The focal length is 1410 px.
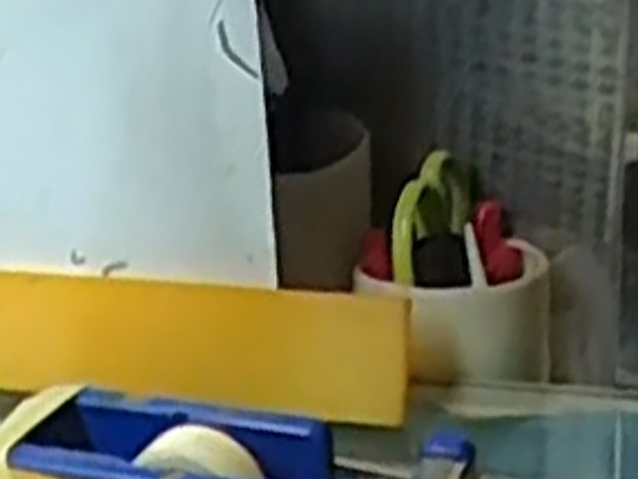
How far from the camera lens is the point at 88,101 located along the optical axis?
0.559m

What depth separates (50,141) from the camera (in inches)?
22.55

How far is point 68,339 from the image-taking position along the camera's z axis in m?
0.605

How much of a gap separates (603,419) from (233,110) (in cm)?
18.9

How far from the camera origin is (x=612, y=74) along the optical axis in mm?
602

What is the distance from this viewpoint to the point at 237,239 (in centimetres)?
56.6

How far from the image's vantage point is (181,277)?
0.587 meters

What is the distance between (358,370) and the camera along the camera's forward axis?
22.34 inches

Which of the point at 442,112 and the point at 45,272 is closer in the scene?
the point at 45,272

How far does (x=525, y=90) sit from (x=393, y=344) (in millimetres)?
148

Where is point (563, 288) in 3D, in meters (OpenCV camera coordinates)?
(0.110, 0.022, 0.632)

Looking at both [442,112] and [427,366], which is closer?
[427,366]

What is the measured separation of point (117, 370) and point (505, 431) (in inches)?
6.59

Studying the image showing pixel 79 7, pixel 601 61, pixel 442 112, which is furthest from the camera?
pixel 442 112

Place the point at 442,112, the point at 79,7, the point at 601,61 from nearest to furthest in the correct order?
the point at 79,7 < the point at 601,61 < the point at 442,112

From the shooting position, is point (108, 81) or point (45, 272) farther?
point (45, 272)

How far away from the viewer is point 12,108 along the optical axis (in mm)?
573

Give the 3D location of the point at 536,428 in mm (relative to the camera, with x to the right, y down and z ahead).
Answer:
(87, 76, 560)

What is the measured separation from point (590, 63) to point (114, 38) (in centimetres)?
20.4

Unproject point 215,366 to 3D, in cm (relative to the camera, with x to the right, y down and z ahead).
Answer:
(-4.4, 5.3, 59.0)

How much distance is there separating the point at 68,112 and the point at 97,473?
23.0 centimetres

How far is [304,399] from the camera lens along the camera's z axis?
0.584 m

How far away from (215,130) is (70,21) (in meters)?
0.069
